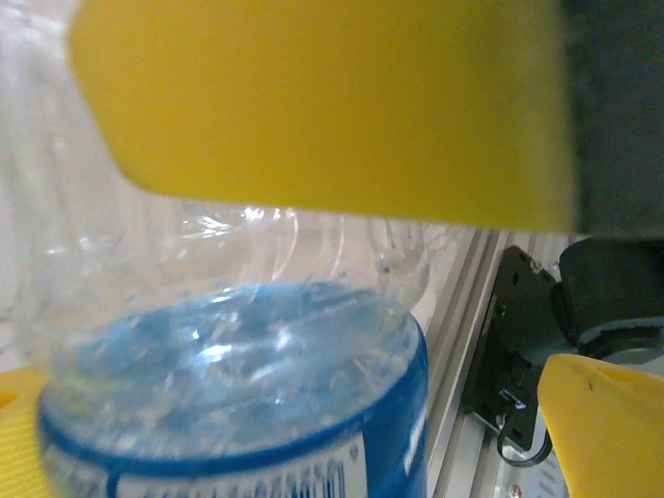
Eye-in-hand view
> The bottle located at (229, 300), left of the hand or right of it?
left
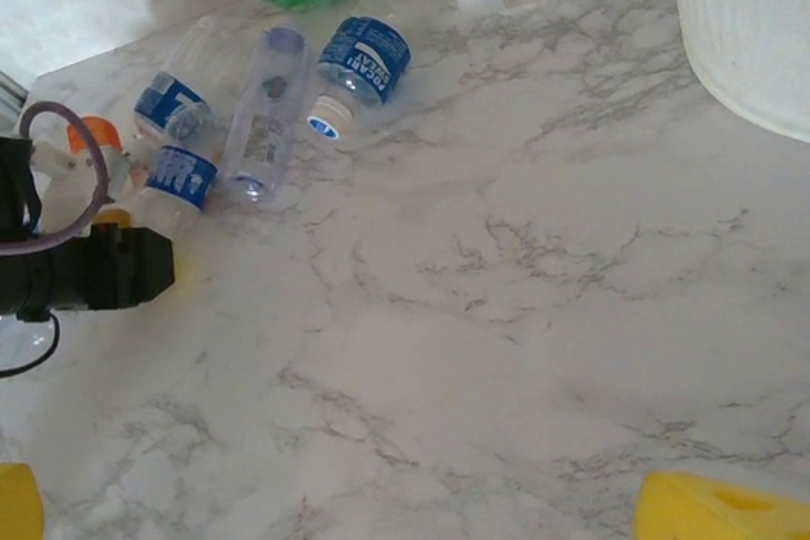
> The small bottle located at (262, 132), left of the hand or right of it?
left
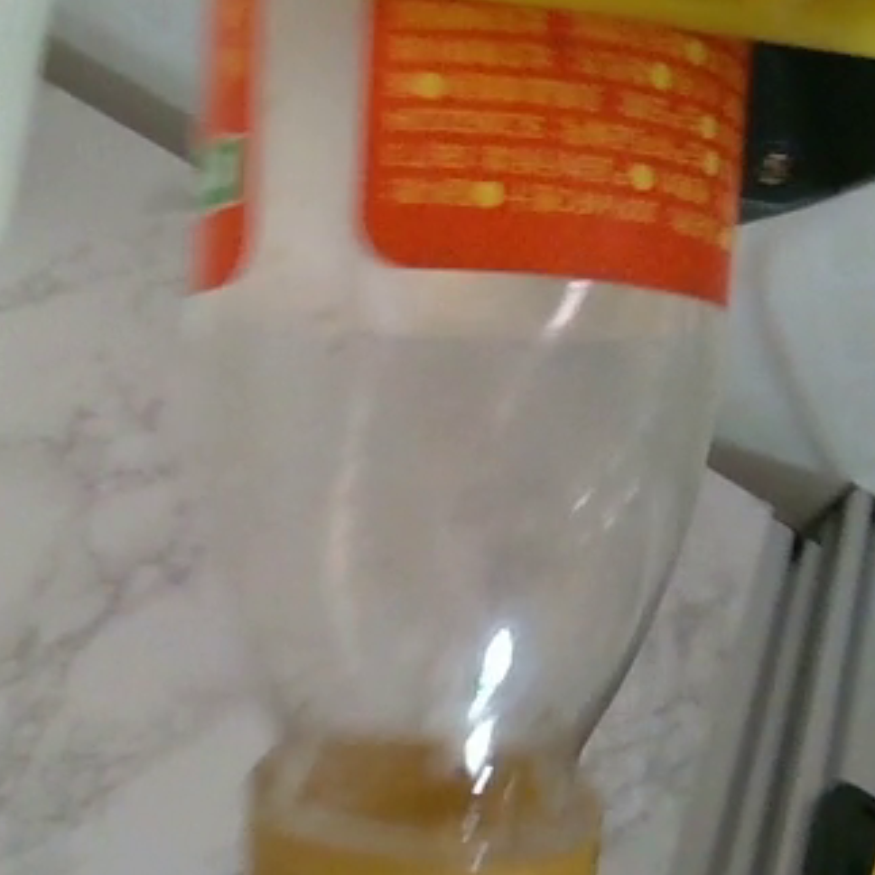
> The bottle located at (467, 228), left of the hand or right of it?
right
